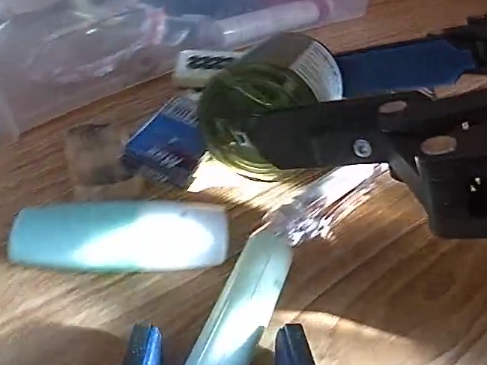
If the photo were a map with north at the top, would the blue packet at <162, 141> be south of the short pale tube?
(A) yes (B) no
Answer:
B
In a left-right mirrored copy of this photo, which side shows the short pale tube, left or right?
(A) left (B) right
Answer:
B
